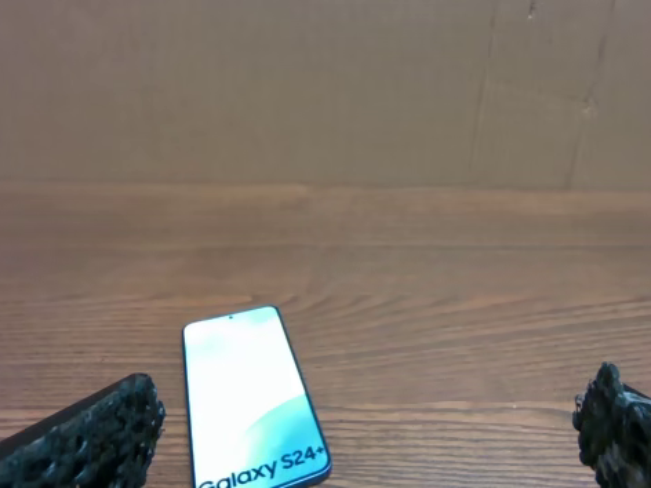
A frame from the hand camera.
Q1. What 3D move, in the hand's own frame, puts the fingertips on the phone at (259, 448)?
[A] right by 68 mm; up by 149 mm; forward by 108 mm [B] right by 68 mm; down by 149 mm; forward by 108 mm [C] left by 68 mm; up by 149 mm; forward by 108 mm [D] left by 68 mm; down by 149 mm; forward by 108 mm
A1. D

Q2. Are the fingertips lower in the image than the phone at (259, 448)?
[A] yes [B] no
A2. B

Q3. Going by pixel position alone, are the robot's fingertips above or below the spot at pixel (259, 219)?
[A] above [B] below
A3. B

